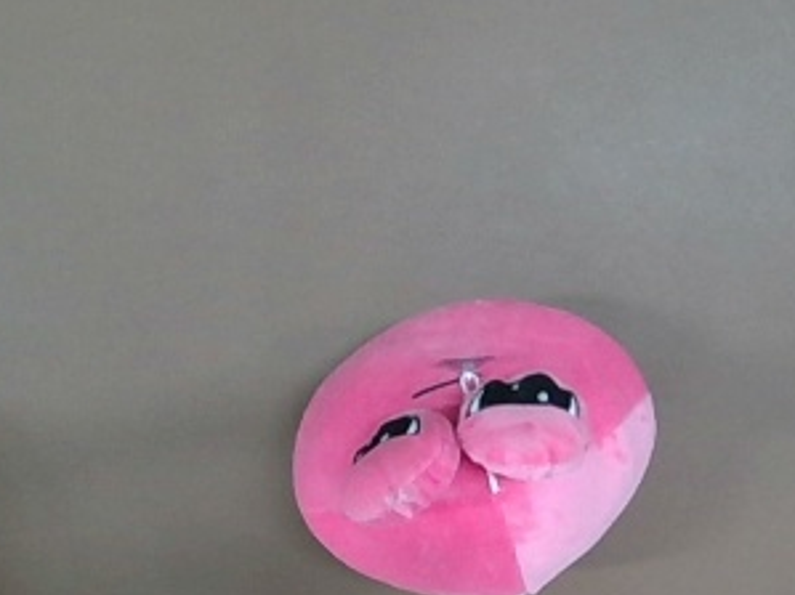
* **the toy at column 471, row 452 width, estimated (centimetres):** 17
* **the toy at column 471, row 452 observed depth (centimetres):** 43
